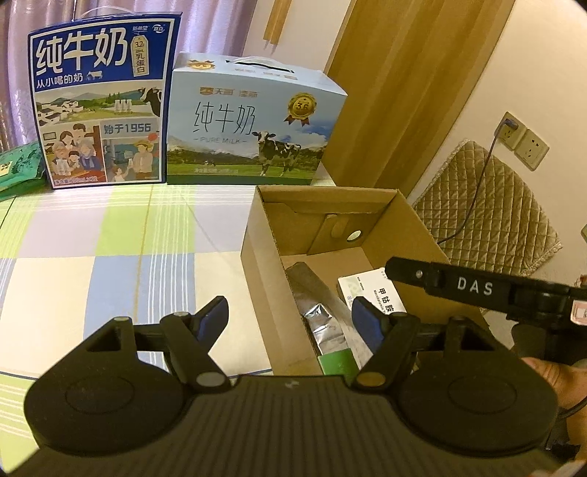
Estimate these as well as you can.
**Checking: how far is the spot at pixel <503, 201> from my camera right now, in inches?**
22.2 inches.

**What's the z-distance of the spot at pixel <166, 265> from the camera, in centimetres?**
33.6 centimetres.

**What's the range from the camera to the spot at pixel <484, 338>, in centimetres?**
6.9 centimetres.

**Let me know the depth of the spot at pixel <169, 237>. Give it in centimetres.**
36.5 centimetres.

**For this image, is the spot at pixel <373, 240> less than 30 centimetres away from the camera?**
No.

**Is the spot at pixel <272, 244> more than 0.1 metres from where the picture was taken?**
Yes.

